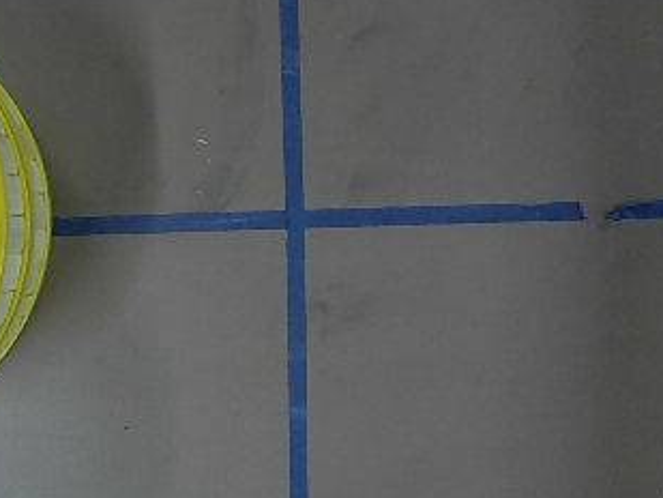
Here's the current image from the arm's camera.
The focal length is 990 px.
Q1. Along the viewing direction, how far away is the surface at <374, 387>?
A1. Approximately 53.5 cm

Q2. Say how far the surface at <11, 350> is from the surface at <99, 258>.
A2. Approximately 6.8 cm

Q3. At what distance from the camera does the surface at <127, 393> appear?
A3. Approximately 51.8 cm

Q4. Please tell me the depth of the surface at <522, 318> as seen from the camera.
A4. Approximately 54.2 cm

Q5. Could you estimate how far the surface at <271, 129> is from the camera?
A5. Approximately 52.0 cm

